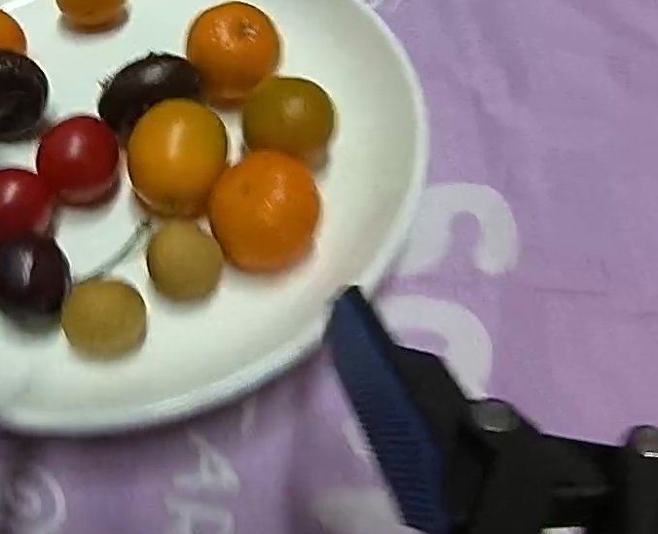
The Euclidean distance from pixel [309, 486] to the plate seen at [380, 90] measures 5.9 in.
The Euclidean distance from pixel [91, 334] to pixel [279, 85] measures 4.3 in.
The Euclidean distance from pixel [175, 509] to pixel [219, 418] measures 1.3 in.
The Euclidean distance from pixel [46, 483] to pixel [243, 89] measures 6.4 in.
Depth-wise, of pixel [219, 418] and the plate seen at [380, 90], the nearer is pixel [219, 418].
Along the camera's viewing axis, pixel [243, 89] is 9.0 in out.
